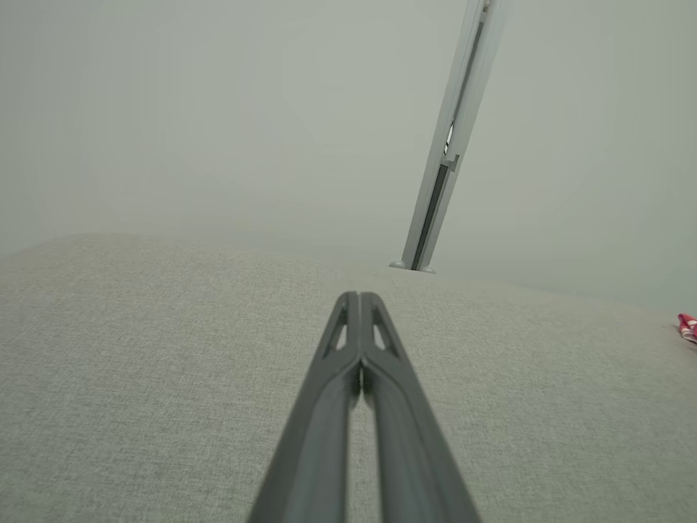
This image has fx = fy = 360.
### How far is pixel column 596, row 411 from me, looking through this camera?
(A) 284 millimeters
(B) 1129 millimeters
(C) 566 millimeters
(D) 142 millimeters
(A)

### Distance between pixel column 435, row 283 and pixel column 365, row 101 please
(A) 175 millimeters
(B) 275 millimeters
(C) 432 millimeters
(C)

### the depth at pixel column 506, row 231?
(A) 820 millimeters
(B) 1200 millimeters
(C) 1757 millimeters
(A)

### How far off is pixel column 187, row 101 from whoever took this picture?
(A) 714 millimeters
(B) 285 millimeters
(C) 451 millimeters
(A)

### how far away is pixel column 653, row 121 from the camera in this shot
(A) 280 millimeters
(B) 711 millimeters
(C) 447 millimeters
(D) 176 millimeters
(B)

